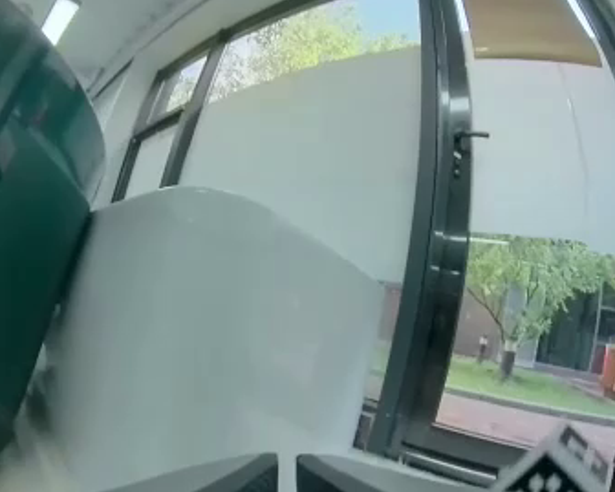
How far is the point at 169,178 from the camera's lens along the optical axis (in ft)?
7.557

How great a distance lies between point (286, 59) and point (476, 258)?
2.099 meters

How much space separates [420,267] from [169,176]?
7.148 feet

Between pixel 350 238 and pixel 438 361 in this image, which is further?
pixel 350 238

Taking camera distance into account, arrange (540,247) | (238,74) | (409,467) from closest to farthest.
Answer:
(409,467) → (540,247) → (238,74)

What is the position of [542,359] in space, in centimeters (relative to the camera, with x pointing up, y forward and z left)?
(-38.2, 83.7, -92.3)

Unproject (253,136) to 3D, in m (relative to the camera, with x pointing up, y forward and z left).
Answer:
(0.810, 2.015, 0.380)

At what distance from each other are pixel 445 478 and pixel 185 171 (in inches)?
106.75

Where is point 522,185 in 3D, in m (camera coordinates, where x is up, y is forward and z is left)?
(0.305, 1.081, -0.929)

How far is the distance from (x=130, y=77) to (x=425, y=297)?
4347 mm

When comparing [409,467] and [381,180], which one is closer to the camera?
[409,467]

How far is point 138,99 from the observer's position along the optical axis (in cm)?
332.6

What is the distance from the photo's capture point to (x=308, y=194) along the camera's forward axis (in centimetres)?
159.7

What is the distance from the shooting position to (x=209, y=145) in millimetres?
2271

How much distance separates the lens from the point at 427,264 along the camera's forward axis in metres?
1.049

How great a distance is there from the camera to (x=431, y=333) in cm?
99.8

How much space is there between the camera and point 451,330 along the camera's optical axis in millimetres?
984

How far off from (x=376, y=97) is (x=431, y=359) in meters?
1.450

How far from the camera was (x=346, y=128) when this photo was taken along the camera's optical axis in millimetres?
1624

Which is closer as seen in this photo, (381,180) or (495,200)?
(495,200)

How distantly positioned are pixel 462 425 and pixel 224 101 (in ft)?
9.353

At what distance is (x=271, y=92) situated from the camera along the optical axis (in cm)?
209.7

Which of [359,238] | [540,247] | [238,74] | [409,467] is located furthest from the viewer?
[238,74]
